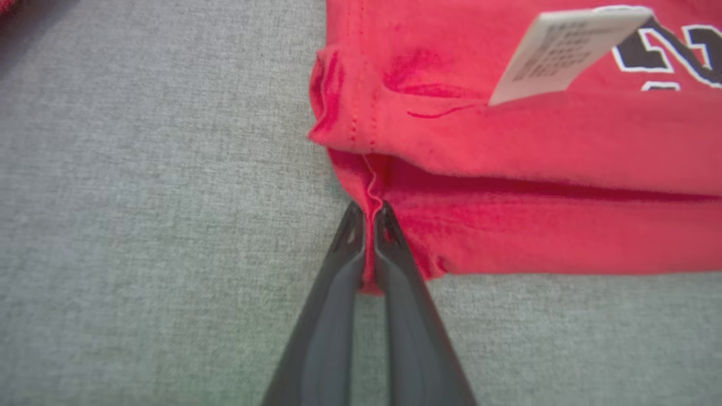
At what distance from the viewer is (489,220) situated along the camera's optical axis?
9.8 cm

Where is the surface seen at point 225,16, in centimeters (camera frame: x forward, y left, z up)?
(11.6, 5.8, 7.7)

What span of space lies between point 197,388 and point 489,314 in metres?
0.094

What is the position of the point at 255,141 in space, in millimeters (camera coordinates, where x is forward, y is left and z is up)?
(100, 38, 20)

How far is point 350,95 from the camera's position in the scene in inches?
3.19

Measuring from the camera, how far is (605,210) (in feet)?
0.332

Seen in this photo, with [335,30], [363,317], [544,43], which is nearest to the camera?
[544,43]

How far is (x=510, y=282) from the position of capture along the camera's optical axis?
3.68 inches

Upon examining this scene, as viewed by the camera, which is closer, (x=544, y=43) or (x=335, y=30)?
(x=544, y=43)

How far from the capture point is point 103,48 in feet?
0.356

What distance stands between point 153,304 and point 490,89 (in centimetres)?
14.5

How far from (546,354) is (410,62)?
0.118m

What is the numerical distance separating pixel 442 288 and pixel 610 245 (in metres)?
0.067

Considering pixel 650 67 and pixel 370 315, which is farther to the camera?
pixel 650 67

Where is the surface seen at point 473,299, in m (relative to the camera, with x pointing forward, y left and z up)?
(0.091, -0.038, -0.035)

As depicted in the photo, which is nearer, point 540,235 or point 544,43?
point 544,43

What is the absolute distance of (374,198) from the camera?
0.094 meters

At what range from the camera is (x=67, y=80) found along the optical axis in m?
0.103

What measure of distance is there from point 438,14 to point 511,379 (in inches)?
5.72

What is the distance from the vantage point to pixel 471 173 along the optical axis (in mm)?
86

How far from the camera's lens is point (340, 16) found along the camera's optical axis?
0.370 feet

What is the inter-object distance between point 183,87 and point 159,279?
2.81 inches

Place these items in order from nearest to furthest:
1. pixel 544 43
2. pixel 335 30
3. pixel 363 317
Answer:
pixel 544 43
pixel 363 317
pixel 335 30
